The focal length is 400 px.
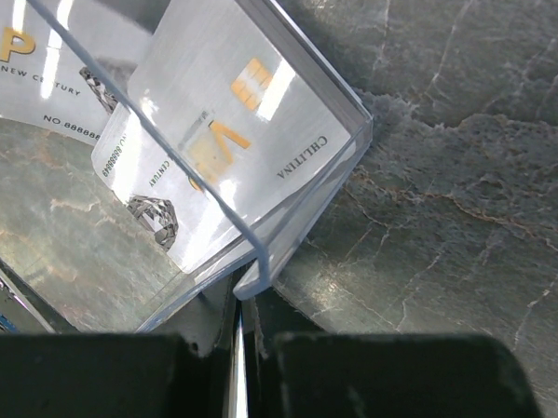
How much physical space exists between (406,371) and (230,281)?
0.265 ft

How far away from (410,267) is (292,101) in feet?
0.198

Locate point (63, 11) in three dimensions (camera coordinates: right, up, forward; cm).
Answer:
(-7.4, 6.8, 13.3)

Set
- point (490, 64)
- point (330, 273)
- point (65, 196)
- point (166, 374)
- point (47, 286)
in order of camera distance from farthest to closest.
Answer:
point (47, 286), point (65, 196), point (330, 273), point (490, 64), point (166, 374)

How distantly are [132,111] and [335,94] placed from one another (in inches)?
2.62

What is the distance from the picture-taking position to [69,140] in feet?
0.555

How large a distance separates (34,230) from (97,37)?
0.488 ft

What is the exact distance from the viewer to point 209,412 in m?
0.055

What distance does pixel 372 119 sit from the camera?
0.105 meters

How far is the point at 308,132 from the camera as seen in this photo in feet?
0.343

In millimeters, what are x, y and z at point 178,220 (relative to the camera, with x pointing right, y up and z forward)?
(-35, -4, 138)

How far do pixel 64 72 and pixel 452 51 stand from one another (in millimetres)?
133

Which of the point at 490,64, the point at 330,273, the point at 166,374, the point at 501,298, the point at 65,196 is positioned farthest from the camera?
the point at 65,196

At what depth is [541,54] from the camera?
0.085 metres

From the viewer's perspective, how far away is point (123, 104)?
129 millimetres

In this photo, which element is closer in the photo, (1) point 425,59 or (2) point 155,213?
(1) point 425,59

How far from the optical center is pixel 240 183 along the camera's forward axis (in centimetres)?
12.0

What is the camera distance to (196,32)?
10.6 centimetres

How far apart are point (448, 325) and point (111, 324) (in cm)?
19.7

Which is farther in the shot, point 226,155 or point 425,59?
point 226,155

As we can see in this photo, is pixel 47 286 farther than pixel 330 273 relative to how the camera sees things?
Yes

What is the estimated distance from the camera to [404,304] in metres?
0.130

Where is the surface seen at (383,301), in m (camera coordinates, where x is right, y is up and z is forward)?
(0.034, -0.030, 0.133)
